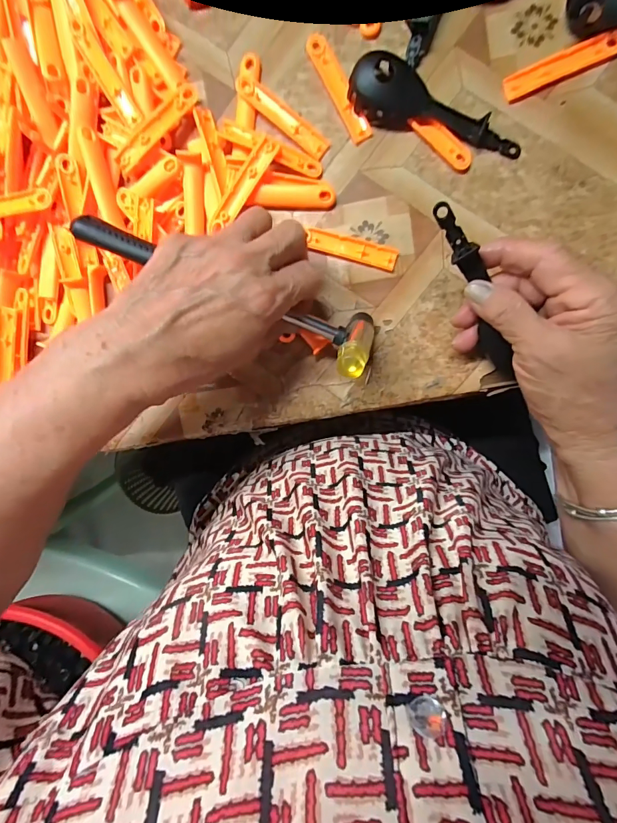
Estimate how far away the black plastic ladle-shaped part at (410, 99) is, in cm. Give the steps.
Edge pixels: (358, 59), (517, 159)
Actual span ≈ 12.9 cm
Span in pixels = √((517 - 358)² + (159 - 59)²) = 188 px
Focal length ≈ 390 px
Distance = focal length · actual span / span in pixels = 390 · 12.9 / 188 = 26.8 cm
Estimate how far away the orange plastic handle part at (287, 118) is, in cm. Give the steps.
Edge pixels: (236, 79), (325, 153)
Actual span ≈ 8.3 cm
Span in pixels = √((325 - 236)² + (153 - 79)²) = 116 px
Distance = focal length · actual span / span in pixels = 390 · 8.3 / 116 = 27.9 cm
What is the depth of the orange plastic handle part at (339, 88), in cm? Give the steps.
Edge pixels: (311, 34), (366, 140)
Actual span ≈ 8.5 cm
Span in pixels = √((366 - 311)² + (140 - 34)²) = 119 px
Distance = focal length · actual span / span in pixels = 390 · 8.5 / 119 = 27.9 cm
